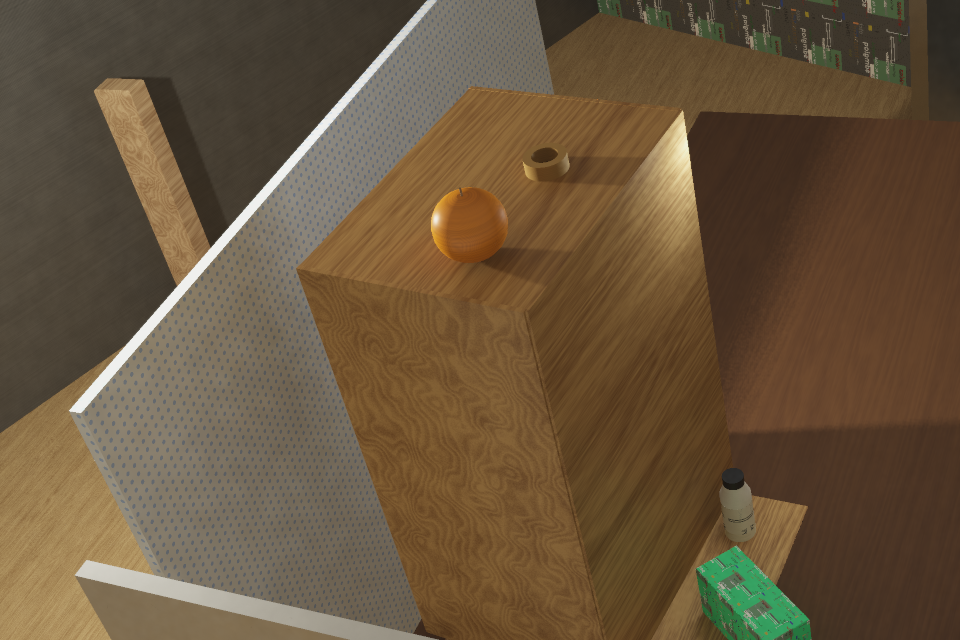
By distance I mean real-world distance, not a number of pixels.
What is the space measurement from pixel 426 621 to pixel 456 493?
323 millimetres

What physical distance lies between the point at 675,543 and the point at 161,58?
257.3cm

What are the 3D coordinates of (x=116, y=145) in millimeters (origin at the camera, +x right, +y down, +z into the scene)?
(-1008, -484, 3976)

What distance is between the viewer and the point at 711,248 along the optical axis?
8.386 feet

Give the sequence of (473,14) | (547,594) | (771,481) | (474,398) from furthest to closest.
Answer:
(473,14) > (771,481) > (547,594) > (474,398)

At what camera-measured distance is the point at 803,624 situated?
177.6 cm

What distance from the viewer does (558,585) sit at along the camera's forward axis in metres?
1.757

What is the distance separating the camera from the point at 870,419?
2.146 m

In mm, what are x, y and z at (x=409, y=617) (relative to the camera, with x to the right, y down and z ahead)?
(-133, 562, 2706)

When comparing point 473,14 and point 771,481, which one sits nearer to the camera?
point 771,481

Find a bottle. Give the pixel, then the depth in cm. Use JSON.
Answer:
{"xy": [737, 506], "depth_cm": 196.8}

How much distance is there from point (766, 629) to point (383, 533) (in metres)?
0.962

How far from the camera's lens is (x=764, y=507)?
6.736ft

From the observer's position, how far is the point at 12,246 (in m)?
3.849

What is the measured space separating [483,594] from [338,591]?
65.6cm

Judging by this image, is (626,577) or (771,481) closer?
(626,577)

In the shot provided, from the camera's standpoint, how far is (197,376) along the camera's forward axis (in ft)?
6.692

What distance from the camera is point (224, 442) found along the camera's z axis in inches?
83.26
